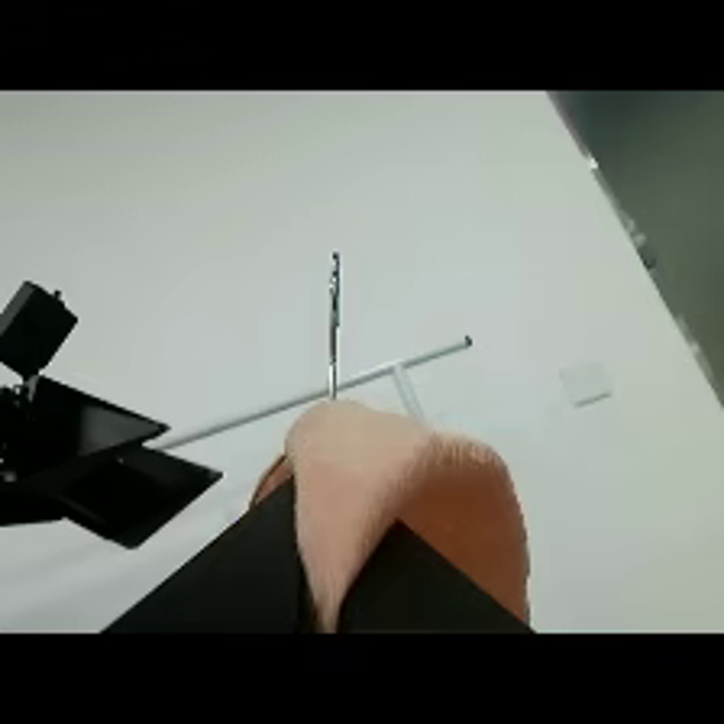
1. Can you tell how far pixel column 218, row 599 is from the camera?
about 16.2 centimetres
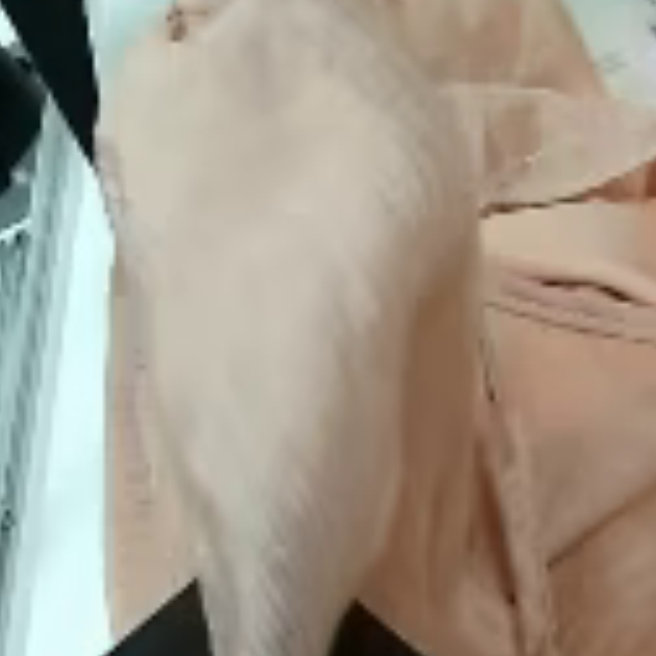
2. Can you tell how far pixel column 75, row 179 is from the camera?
about 68.8 centimetres
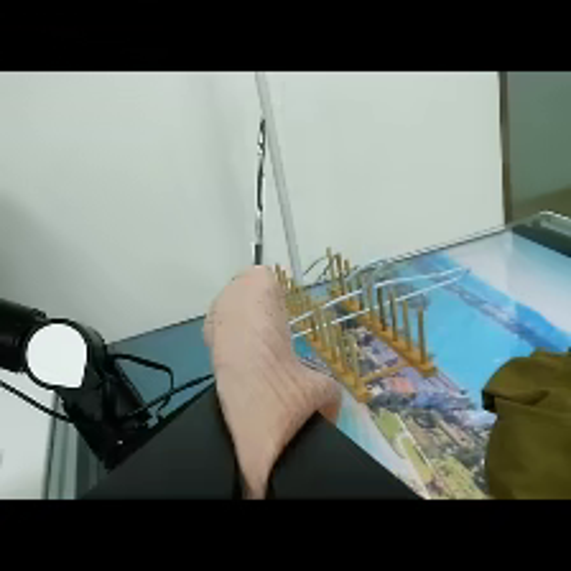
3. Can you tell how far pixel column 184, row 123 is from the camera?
about 141.4 centimetres
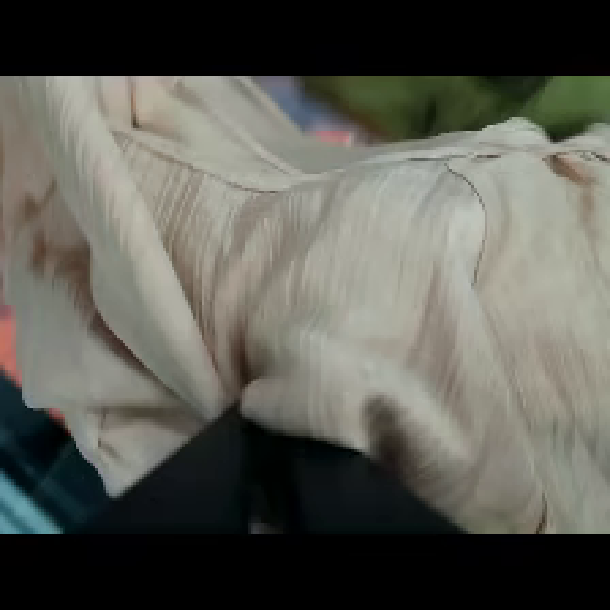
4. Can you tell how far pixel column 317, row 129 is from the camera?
about 58.4 centimetres
